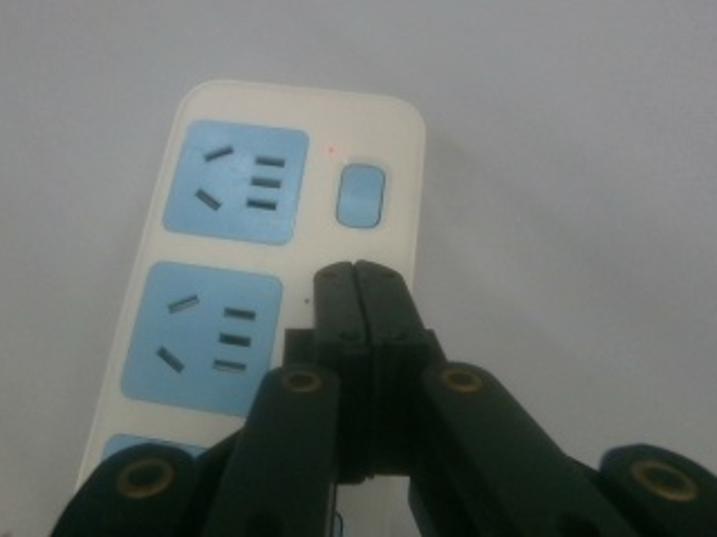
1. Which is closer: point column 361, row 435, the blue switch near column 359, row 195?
point column 361, row 435
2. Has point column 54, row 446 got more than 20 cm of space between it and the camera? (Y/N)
N
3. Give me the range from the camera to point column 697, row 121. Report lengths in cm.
18 cm
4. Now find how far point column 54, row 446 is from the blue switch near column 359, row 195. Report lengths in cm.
11 cm
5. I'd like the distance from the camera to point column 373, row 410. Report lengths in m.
0.08 m
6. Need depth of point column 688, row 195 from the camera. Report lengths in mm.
168 mm
